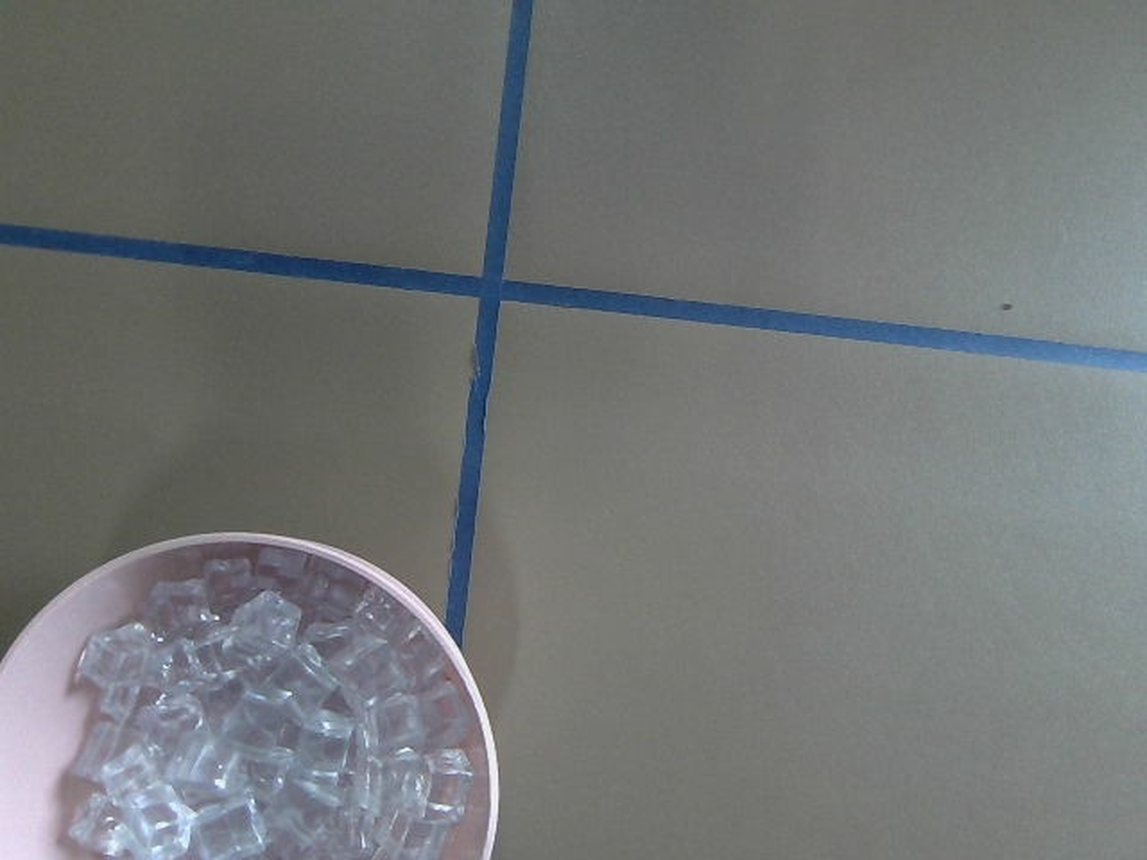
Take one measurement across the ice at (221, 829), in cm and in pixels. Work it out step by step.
Real size ≈ 2.9 cm
Endpoints: (196, 829), (264, 829)
Size in the image = 264 − 196 = 68 px
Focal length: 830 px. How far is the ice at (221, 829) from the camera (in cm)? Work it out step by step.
Depth = focal length × real size / size in the image = 830 × 2.9 / 68 = 35.4 cm
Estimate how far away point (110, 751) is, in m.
0.360
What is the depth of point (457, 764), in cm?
36.7
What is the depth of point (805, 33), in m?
0.416
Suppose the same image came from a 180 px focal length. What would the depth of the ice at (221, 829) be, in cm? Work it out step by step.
Depth = focal length × real size / size in the image = 180 × 2.9 / 68 = 7.7 cm
